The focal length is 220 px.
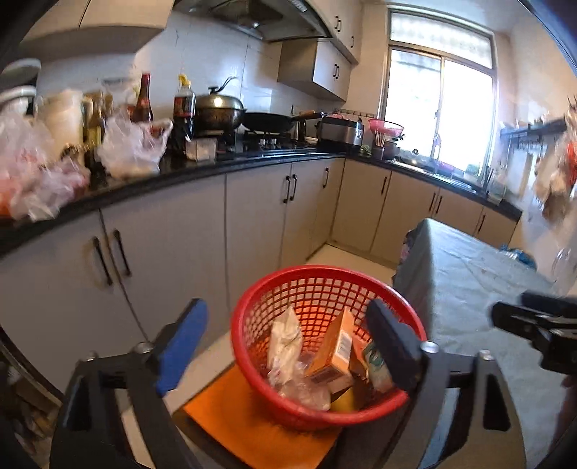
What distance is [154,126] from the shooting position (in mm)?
450

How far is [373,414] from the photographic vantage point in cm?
12.1

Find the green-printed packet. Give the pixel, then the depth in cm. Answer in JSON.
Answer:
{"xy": [375, 364], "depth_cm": 20.2}

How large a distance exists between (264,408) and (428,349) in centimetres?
29.8

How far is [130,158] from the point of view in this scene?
381mm

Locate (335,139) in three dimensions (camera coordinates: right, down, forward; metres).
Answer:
(0.355, -0.742, 1.480)

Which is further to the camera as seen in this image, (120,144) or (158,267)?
(158,267)

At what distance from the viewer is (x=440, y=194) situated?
1221mm

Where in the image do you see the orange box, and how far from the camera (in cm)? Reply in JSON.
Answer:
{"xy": [337, 346], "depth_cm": 21.7}

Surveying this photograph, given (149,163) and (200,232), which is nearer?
(149,163)

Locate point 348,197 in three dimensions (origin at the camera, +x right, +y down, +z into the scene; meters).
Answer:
(0.469, -0.326, 1.609)

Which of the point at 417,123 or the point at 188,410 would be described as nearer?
the point at 188,410

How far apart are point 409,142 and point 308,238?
53.47 inches

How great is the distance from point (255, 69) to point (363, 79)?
3.678 ft

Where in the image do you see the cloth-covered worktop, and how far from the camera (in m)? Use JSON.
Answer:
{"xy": [469, 274], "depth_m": 0.323}

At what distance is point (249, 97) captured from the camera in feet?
3.970

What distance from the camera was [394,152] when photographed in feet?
5.360

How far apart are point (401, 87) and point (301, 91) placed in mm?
994

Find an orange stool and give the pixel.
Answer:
(249, 429)

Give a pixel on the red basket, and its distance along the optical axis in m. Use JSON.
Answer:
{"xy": [260, 299], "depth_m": 0.247}

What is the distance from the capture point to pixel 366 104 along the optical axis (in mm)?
1701

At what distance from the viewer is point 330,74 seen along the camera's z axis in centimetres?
135.3
